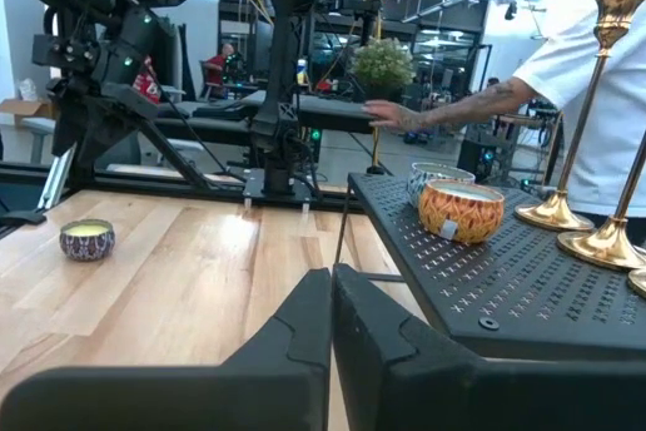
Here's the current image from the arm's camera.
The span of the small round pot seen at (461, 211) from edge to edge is 5.9 centimeters.
